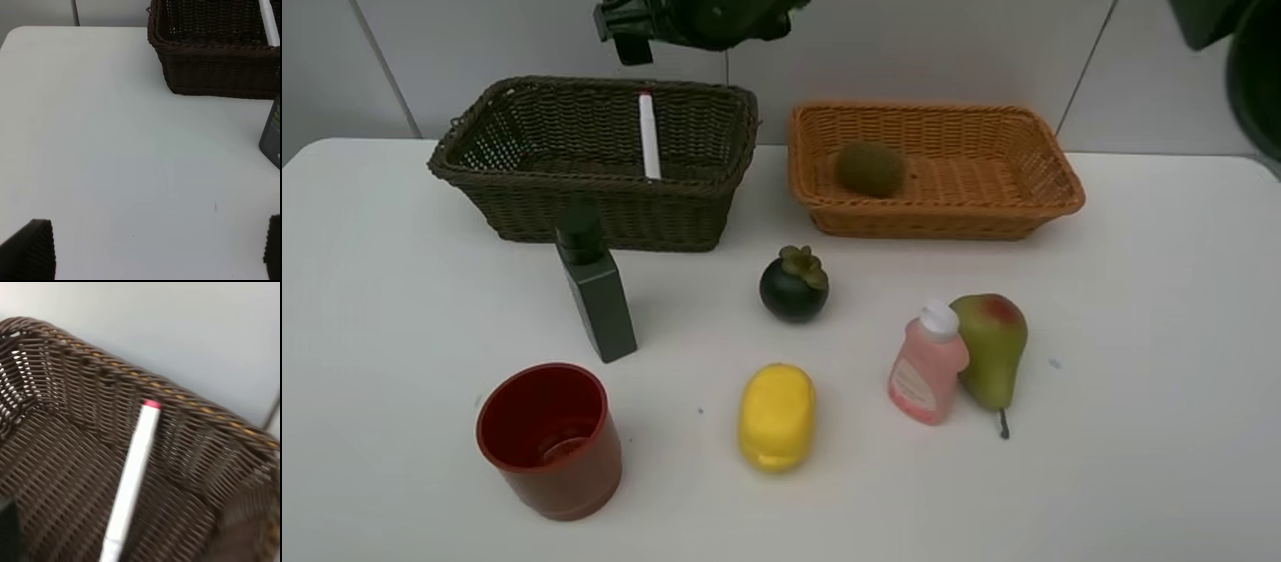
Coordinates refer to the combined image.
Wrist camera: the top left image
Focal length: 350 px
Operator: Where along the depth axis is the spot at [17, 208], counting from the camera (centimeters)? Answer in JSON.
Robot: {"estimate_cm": 42.5}
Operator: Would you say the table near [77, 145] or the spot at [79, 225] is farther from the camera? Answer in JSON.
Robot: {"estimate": "table near [77, 145]"}
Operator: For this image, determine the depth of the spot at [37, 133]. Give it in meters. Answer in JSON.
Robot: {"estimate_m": 0.502}
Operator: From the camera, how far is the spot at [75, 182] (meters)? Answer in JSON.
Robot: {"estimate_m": 0.448}
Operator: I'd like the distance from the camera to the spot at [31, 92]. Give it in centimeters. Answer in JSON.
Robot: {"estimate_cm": 55.7}
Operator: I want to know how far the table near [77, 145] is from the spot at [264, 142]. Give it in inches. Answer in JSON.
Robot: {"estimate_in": 9.9}
